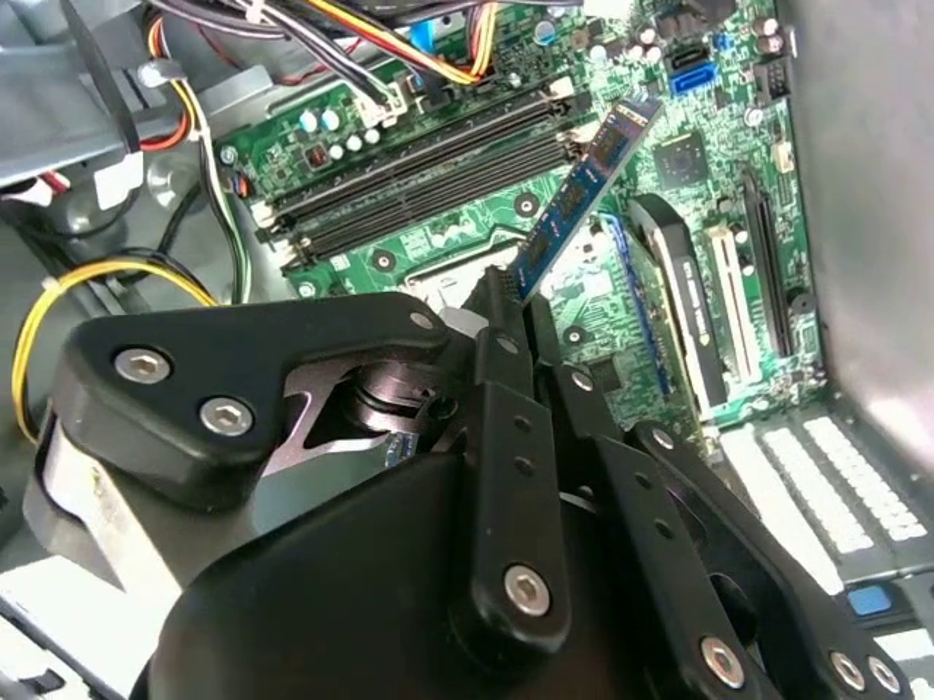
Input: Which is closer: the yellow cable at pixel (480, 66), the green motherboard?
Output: The yellow cable
